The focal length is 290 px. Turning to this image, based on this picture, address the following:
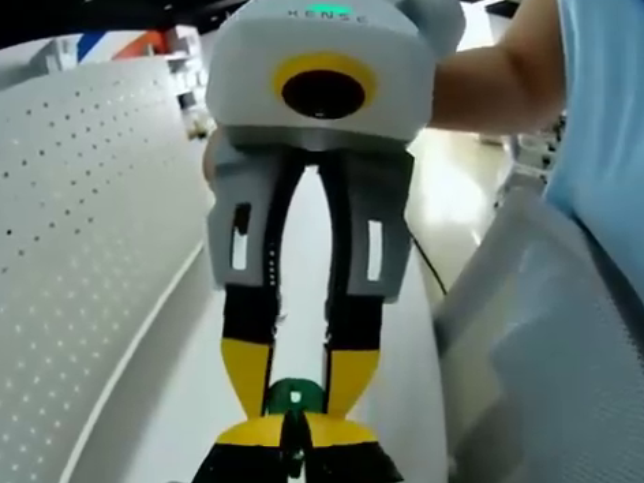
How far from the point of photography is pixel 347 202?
121 millimetres

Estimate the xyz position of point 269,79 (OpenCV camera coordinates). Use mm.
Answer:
(-13, -44, 69)

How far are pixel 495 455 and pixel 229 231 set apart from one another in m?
0.256

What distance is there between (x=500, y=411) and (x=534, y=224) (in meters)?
0.162

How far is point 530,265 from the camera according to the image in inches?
8.23

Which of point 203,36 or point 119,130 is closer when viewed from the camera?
point 119,130

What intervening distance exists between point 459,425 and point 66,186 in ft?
1.557

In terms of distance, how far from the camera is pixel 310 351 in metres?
0.299

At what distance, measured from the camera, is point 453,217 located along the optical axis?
1879 millimetres

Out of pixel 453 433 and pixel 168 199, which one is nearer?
pixel 453 433

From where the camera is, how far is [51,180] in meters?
0.202

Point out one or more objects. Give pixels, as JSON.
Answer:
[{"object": "white perforated mounting plate", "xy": [26, 285]}]

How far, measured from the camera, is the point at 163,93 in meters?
0.395

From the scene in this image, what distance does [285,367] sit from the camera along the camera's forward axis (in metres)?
0.284

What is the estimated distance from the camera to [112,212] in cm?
30.0

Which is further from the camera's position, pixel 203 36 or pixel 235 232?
pixel 203 36

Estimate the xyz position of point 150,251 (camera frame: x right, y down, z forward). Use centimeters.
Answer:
(-25.1, 0.9, 37.5)

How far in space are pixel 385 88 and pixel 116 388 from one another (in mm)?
395
